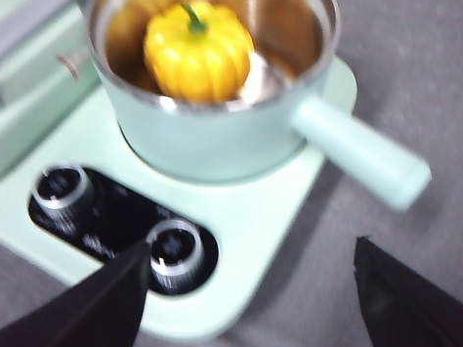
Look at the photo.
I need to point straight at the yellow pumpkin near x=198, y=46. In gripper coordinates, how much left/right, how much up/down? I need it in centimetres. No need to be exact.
4 cm to the left, then 3 cm up
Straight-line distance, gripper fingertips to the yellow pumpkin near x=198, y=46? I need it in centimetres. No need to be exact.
21 cm
